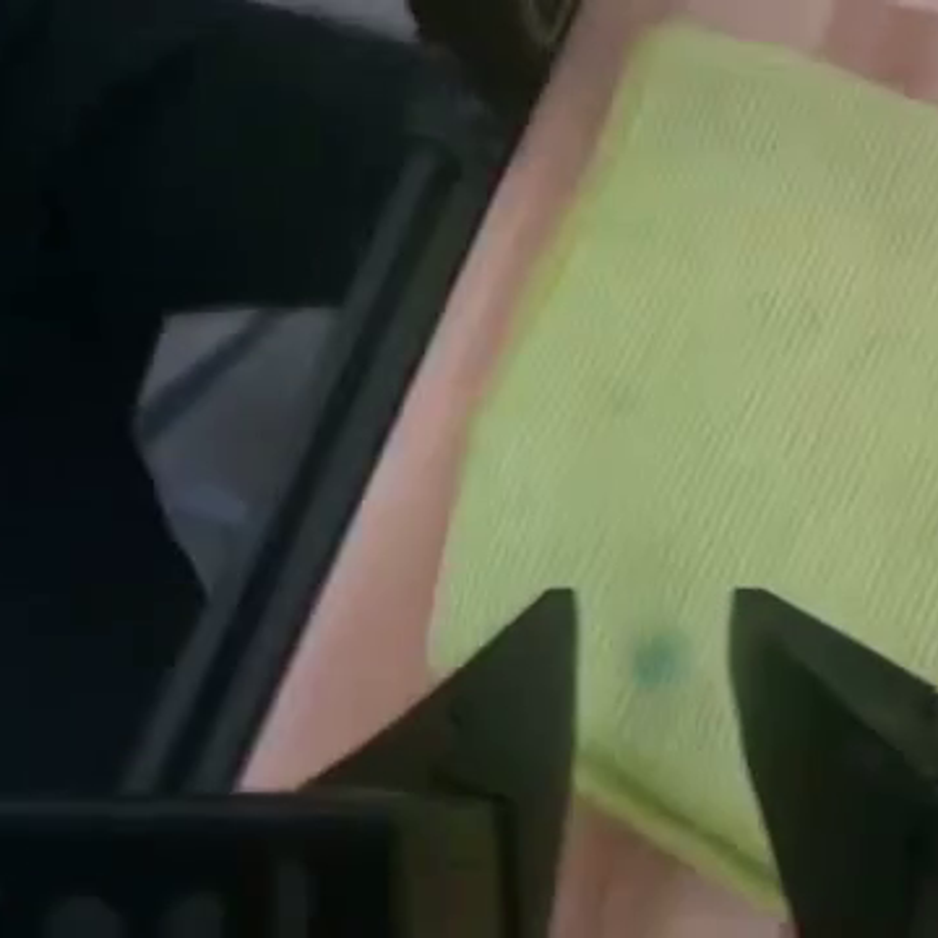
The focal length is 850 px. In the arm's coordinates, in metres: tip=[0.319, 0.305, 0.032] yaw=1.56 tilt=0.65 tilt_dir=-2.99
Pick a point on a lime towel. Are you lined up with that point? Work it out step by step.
Lime towel: at (931, 386)
Spot straight below the gripper: (661, 644)
Error right in the image ≈ 0.052 m
Error up in the image ≈ 0.047 m
Image right, in the arm's axes = (cos(yaw), sin(yaw)) = (cos(1.56), sin(1.56)) = (0.011, 1.000)
Image up, in the arm's axes = (-sin(yaw), cos(yaw)) = (-1.000, 0.011)
Move = error right × image right + error up × image up = 0.052 × (0.011, 1.000) + 0.047 × (-1.000, 0.011) = (-0.046, 0.053) m
New position = tip + move = (0.319, 0.305) + (-0.046, 0.053) = (0.273, 0.358) m
Length of the move = √((-0.046)² + 0.053²) = 0.070 m
Lined up (within 0.02 m)? 0.070 ≥ 0.02, so no
